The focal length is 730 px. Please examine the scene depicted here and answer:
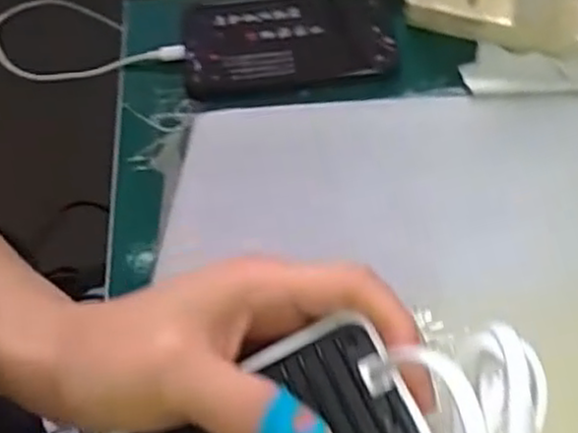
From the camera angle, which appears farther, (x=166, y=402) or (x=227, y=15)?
(x=227, y=15)

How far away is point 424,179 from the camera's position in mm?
519

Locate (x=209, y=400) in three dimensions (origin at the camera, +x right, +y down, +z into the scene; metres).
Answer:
(-0.025, 0.058, 0.242)

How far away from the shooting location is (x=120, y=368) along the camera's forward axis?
0.829 ft

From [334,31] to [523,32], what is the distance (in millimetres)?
139

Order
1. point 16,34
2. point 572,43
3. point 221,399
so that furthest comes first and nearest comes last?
point 16,34 > point 572,43 > point 221,399

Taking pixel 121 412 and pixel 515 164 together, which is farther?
pixel 515 164

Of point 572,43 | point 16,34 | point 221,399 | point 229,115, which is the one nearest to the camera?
point 221,399

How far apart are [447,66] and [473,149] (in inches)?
2.68

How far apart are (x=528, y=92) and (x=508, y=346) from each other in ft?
1.056

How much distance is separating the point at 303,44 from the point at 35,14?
0.984 feet

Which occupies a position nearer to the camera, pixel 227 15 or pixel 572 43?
pixel 572 43

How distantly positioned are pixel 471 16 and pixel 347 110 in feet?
0.370

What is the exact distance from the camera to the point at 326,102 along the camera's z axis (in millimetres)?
523

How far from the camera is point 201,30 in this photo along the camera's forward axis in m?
0.548

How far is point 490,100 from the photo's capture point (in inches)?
19.87

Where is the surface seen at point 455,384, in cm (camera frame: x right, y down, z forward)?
(5.0, 5.0, 21.8)

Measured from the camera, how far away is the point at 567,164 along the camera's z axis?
0.495m

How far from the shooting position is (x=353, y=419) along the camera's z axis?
0.263m

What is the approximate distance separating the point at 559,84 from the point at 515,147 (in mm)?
57

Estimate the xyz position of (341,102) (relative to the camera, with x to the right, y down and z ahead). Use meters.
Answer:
(0.038, -0.083, 0.521)

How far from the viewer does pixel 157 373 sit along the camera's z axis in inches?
9.65

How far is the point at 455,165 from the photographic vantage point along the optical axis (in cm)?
51.2
